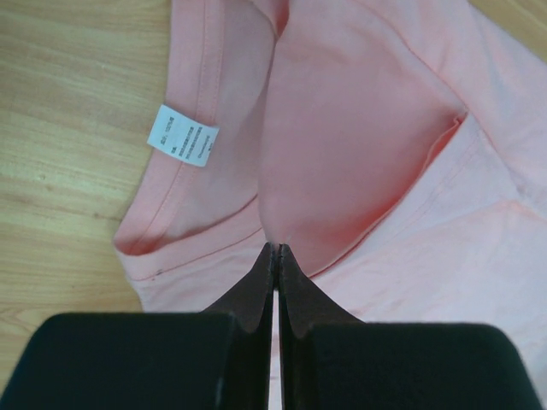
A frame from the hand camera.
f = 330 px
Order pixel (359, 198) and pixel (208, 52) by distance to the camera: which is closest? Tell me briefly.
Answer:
The nearer one is pixel (208, 52).
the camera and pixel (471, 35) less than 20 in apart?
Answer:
Yes.
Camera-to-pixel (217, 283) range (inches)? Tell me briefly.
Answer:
9.6 in or so.
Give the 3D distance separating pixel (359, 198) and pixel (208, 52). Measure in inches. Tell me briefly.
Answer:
It comes to 5.4 in.
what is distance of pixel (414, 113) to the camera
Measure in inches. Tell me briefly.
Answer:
Estimated at 9.0 in.
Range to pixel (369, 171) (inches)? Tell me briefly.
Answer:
That's 9.3 in.
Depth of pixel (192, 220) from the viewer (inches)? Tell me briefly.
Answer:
8.6 in or so.
